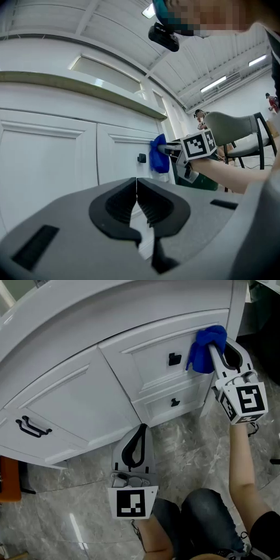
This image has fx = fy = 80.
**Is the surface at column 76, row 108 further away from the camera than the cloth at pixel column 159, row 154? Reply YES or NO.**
NO

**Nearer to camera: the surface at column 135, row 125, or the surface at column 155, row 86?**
surface at column 135, row 125

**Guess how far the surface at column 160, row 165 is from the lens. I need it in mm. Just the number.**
296

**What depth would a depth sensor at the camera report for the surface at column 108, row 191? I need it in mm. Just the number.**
68

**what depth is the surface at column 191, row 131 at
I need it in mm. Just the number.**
3390

